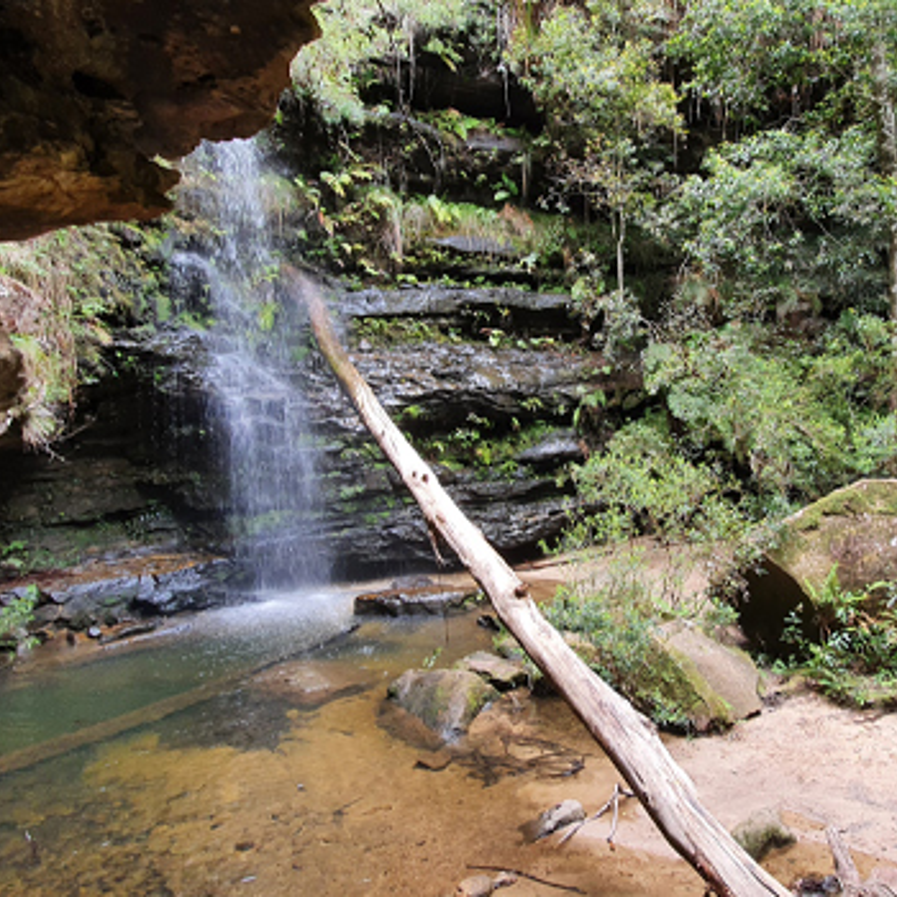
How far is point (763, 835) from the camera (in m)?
3.30
